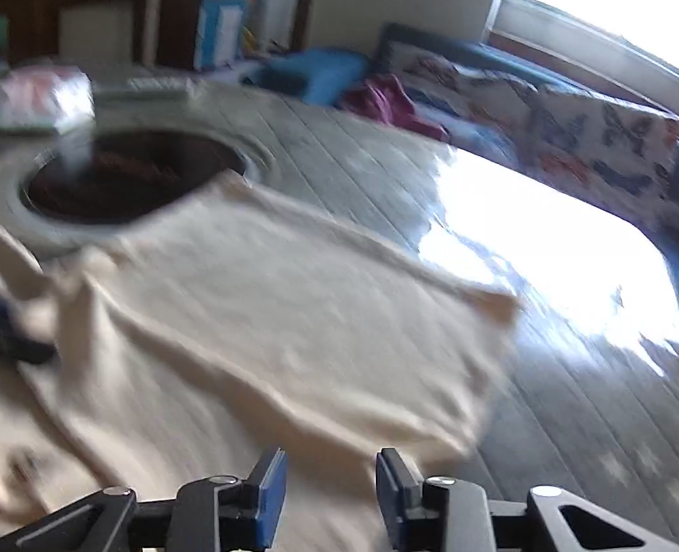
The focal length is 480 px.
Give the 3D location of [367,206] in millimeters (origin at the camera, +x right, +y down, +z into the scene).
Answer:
(26, -66, 454)

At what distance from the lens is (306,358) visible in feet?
0.90

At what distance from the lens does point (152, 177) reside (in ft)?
1.43

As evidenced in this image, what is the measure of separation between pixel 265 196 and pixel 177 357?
199 millimetres

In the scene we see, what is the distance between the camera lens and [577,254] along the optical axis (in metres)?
0.48

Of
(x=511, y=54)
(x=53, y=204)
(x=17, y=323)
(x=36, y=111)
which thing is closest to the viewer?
(x=17, y=323)

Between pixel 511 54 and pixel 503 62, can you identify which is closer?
pixel 503 62

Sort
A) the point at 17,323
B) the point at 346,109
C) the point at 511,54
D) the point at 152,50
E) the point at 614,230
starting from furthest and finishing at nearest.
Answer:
the point at 152,50 > the point at 511,54 > the point at 346,109 > the point at 614,230 > the point at 17,323

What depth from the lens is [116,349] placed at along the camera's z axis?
24.9cm

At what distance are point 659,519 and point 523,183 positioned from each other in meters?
0.48

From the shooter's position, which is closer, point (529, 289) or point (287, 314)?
point (287, 314)

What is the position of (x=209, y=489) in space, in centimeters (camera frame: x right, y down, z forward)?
(-2.7, 4.3, 9.0)

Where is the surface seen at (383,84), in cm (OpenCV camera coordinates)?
(15.4, -67.7, 160.3)

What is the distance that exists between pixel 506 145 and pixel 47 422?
1737 mm

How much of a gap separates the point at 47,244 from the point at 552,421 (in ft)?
1.26

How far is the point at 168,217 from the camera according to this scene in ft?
1.20

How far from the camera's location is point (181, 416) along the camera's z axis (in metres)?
0.22

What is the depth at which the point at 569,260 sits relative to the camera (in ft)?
1.53

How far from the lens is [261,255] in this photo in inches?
13.63

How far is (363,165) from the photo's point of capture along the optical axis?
539mm

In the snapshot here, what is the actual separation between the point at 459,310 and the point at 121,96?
0.57m

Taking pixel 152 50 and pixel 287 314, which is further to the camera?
pixel 152 50

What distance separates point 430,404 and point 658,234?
5.930ft
